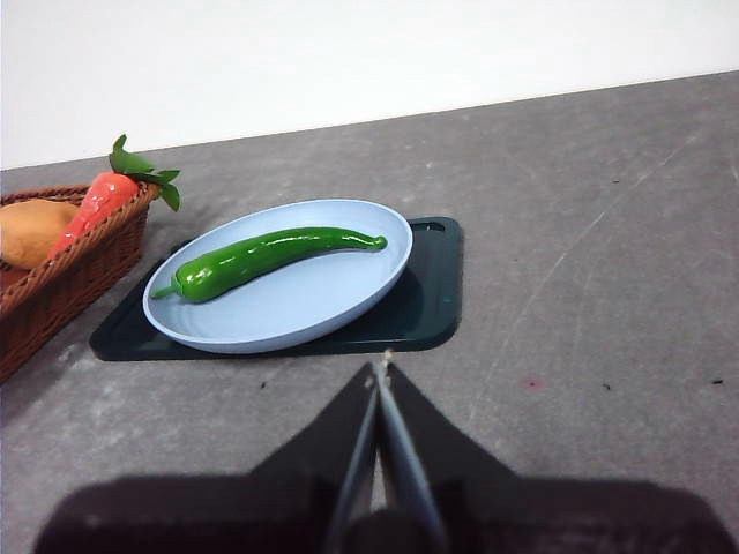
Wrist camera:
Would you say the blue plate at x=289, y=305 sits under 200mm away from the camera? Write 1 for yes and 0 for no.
0
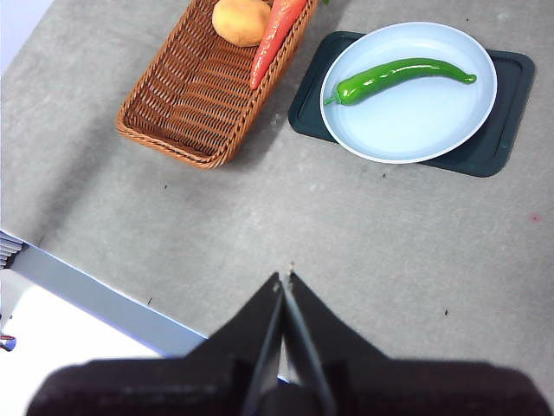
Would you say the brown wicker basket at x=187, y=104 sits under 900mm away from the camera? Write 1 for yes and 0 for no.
1
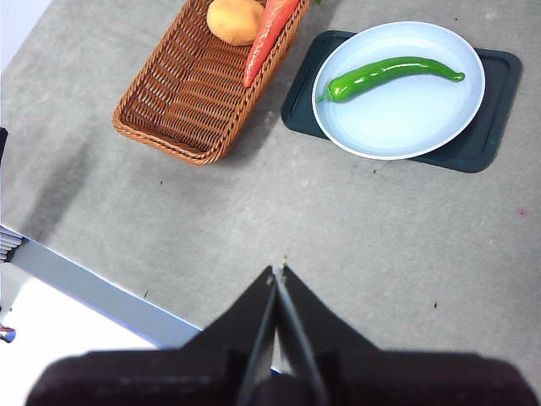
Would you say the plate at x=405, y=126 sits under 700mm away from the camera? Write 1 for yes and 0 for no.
1
